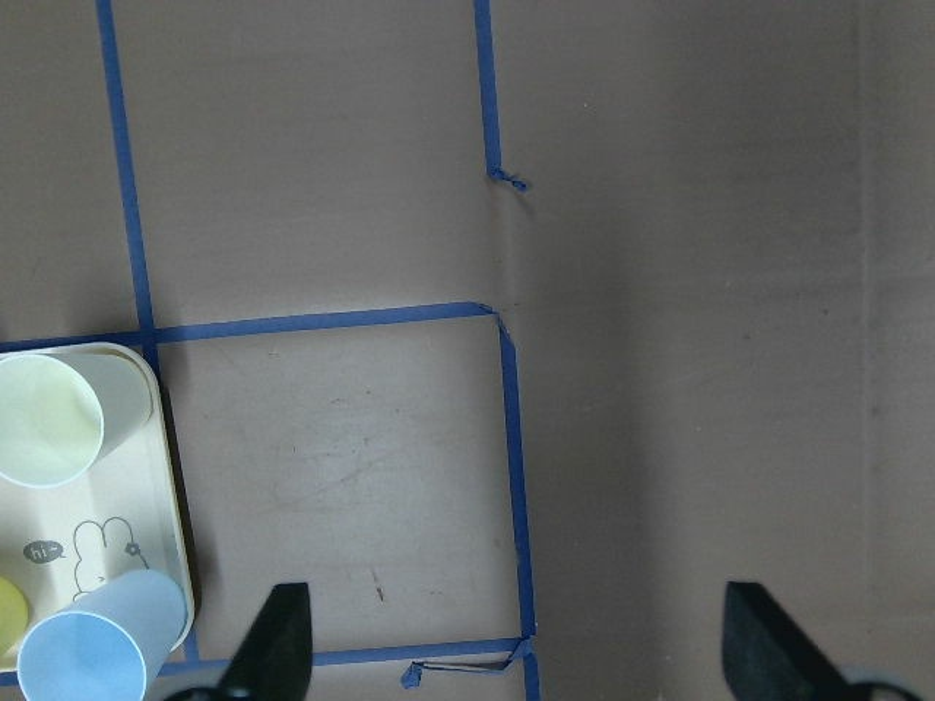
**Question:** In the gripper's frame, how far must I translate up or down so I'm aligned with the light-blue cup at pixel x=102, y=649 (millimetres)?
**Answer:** 174 mm down

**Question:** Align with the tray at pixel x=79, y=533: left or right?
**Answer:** left

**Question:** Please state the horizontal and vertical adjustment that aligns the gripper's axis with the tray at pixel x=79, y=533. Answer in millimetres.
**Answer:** 289 mm left / 104 mm down

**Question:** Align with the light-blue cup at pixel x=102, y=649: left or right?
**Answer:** left

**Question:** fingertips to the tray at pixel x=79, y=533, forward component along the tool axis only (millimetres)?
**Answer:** 301 mm

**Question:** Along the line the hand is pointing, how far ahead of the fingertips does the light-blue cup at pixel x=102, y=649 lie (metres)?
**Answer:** 0.274 m

